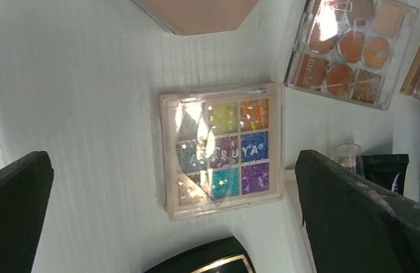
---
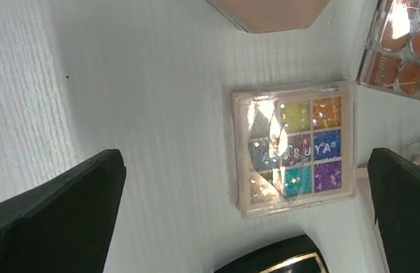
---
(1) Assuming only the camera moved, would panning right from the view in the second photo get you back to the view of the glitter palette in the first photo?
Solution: yes
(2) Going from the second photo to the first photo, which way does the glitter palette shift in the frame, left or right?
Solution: left
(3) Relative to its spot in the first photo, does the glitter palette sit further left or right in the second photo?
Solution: right
